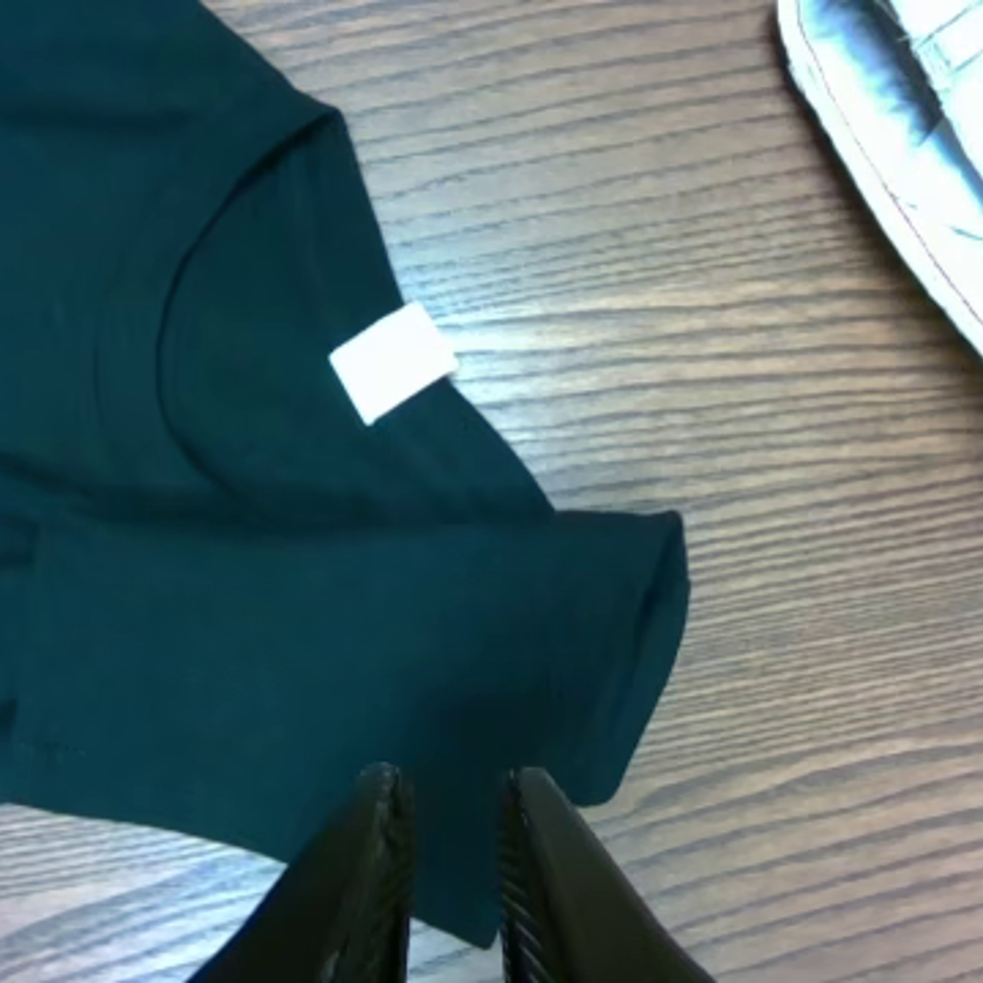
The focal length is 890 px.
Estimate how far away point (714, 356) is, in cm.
30.7
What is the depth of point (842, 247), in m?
0.31
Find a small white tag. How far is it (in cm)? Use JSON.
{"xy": [394, 359], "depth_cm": 29.8}
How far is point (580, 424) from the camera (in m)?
0.30
